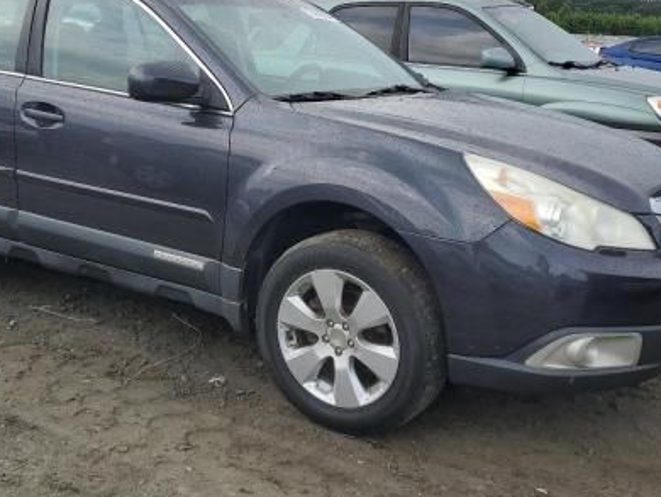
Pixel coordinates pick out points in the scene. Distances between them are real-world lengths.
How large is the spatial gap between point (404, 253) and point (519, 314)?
18.6 inches

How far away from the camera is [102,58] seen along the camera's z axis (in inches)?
162

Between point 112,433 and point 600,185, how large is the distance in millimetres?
1988

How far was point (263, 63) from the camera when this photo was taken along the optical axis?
4.01 m

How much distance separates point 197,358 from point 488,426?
1338 mm

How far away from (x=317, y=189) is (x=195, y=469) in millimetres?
1089

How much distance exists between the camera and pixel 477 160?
334cm

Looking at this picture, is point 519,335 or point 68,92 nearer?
point 519,335

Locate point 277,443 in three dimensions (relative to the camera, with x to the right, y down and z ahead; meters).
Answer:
(-0.20, 0.72, 3.50)

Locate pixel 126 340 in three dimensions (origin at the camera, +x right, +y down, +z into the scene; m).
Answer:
(-0.97, 0.43, 4.41)

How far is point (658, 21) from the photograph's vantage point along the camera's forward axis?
136 feet

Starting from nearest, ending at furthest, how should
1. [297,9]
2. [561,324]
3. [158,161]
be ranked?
[561,324], [158,161], [297,9]

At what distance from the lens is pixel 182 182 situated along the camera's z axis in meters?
3.78

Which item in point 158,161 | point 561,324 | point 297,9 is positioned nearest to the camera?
point 561,324

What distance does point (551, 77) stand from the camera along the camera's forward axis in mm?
7171

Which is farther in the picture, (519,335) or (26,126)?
(26,126)

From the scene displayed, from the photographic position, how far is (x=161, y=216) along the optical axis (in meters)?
3.86

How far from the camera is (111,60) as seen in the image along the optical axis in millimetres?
4096

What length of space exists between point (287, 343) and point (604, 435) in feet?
4.17

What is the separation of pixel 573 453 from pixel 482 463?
37 cm

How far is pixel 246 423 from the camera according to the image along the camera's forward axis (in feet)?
12.0

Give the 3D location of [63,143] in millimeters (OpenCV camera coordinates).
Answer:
(-1184, -466, 4095)

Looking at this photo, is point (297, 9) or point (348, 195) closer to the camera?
point (348, 195)
